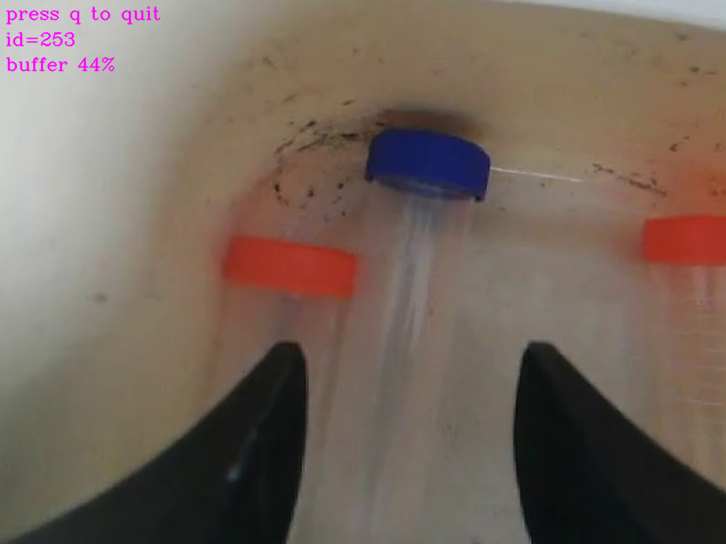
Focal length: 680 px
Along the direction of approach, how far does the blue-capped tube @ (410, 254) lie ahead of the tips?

Approximately 0.08 m.

